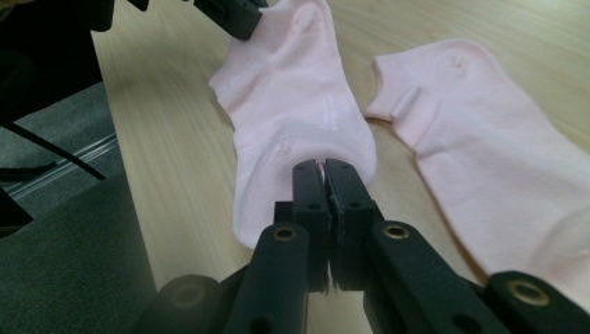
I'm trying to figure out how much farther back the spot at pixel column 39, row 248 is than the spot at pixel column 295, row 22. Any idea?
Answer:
around 77 mm
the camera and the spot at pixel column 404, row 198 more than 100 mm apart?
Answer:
yes
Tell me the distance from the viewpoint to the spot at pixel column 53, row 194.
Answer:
around 1119 mm
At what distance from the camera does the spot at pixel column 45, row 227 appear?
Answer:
around 278 mm
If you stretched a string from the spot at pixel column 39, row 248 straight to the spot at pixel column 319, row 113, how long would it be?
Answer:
around 279 mm
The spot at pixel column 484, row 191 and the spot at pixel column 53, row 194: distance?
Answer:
around 1390 mm
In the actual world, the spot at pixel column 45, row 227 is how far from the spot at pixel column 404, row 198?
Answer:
around 315 mm
